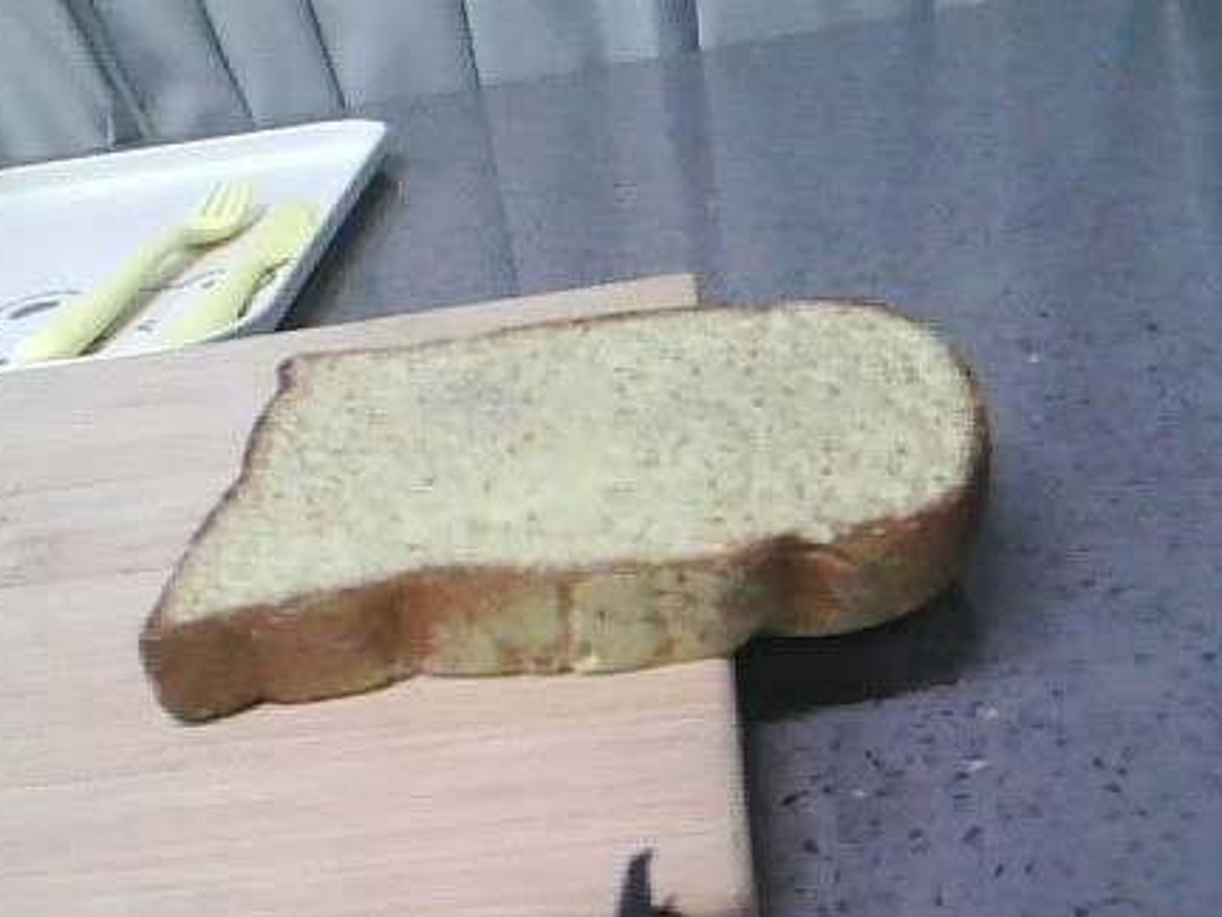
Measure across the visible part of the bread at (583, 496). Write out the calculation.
Real size ≈ 14.0 cm
Edges: (194, 542), (990, 449)
Apparent size = sqrt((990 - 194)^2 + (542 - 449)^2) = 801 px
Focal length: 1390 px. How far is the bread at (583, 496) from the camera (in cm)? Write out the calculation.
Distance = focal length * real size / apparent size = 1390 * 14.0 / 801 = 24.3 cm
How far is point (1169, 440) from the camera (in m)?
0.294
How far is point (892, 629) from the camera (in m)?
0.254
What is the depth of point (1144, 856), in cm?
19.6
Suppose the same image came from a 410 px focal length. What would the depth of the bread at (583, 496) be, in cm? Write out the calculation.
Distance = focal length * real size / apparent size = 410 * 14.0 / 801 = 7.2 cm
